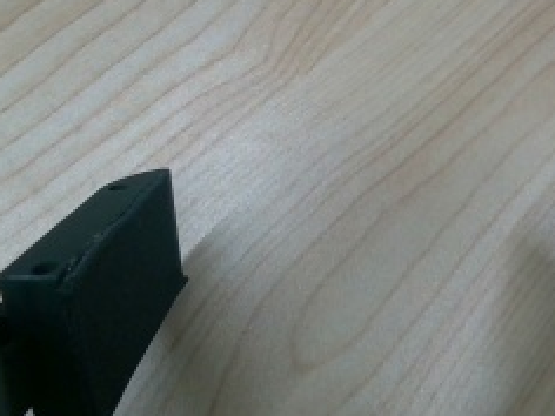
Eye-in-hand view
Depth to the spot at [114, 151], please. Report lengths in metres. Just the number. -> 0.120
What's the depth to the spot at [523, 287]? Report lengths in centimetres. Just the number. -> 9.7
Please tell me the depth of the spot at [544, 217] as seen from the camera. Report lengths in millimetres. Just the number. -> 102
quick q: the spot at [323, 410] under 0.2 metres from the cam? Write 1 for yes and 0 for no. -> 1
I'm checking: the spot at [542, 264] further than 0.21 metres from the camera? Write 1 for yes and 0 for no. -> 0
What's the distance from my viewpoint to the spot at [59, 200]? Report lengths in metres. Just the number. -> 0.116
